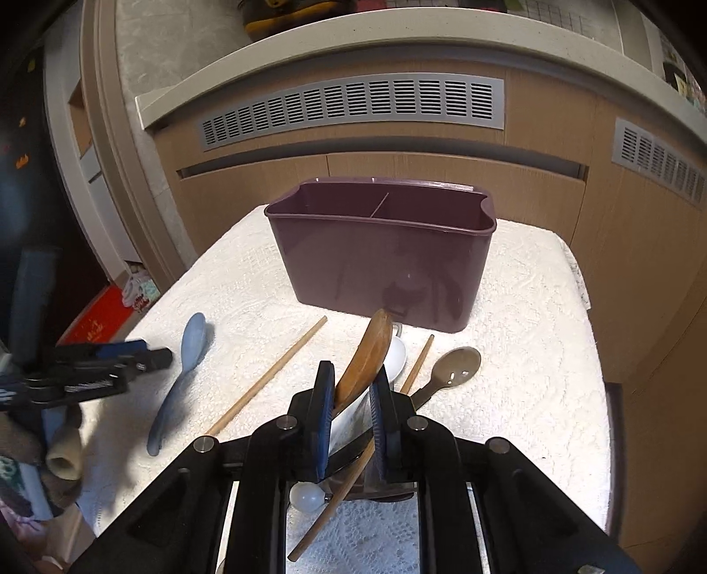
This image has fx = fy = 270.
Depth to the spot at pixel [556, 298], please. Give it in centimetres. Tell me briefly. The camera depth at the spot at pixel [556, 298] is 24.3cm.
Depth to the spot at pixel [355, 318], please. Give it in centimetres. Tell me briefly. The camera depth at the spot at pixel [355, 318] is 26.3cm.
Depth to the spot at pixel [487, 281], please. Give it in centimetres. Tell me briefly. The camera depth at the spot at pixel [487, 281] is 27.8cm.
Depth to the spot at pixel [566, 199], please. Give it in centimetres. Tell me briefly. The camera depth at the spot at pixel [566, 199] is 31.1cm.
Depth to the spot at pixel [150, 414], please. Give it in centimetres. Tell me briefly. The camera depth at the spot at pixel [150, 414] is 19.4cm.
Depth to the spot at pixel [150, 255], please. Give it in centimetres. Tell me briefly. The camera depth at the spot at pixel [150, 255] is 63.1cm.
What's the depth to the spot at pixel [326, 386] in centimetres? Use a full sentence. In this image, the depth of the spot at pixel [326, 386] is roughly 9.8cm.
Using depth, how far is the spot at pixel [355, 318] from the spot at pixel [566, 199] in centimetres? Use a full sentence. The spot at pixel [355, 318] and the spot at pixel [566, 199] sit about 38.4cm from each other.
